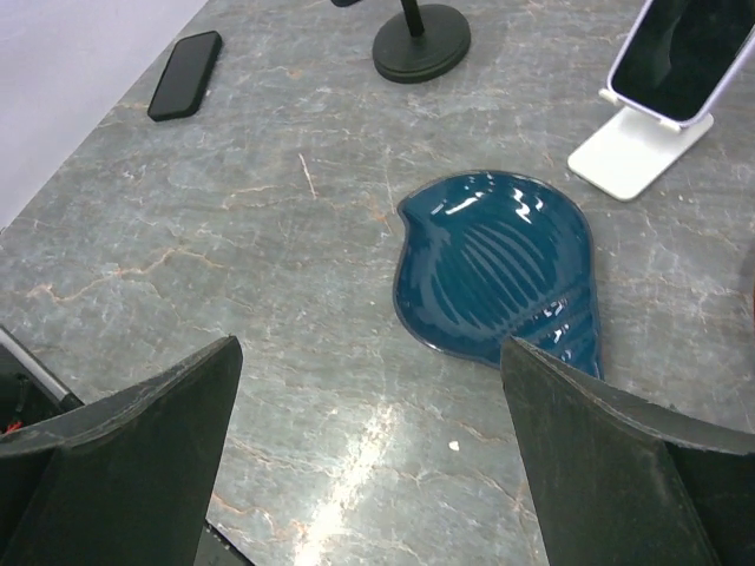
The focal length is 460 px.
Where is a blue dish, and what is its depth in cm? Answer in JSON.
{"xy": [497, 260], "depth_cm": 37.6}
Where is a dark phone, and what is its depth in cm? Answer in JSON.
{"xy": [179, 93], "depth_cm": 60.2}
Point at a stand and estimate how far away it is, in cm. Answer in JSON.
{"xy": [628, 153], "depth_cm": 38.7}
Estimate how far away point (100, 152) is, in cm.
61.7
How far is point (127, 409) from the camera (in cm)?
8.8
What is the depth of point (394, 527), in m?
0.323
